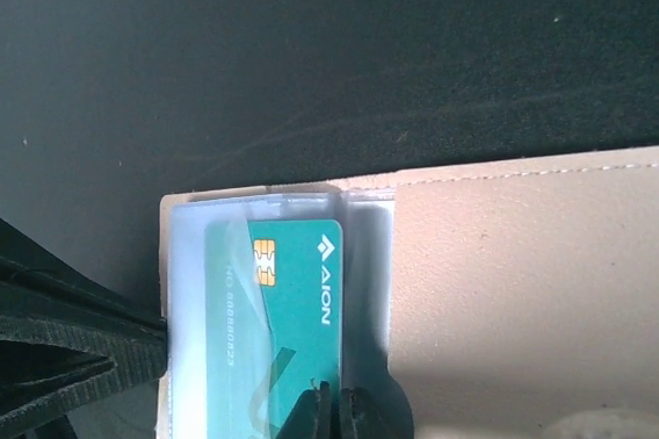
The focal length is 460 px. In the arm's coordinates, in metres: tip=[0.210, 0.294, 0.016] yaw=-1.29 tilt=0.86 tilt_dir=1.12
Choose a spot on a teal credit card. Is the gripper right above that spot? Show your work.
Teal credit card: at (274, 294)
Where the gripper would land: (335, 412)
Error right in the picture ≈ -0.017 m
Error up in the picture ≈ 0.025 m
Picture right, in the arm's axes = (cos(yaw), sin(yaw)) = (cos(-1.29), sin(-1.29)) = (0.277, -0.961)
Picture up, in the arm's axes = (-sin(yaw), cos(yaw)) = (0.961, 0.277)
Move = error right * picture right + error up * picture up = -0.017 * (0.277, -0.961) + 0.025 * (0.961, 0.277) = (0.019, 0.023) m
Target = tip + move = (0.210, 0.294) + (0.019, 0.023) = (0.229, 0.317) m
Length of the move = sqrt(0.019^2 + 0.023^2) = 0.030 m
Lined up (within 0.02 m)? 0.030 >= 0.02, so no
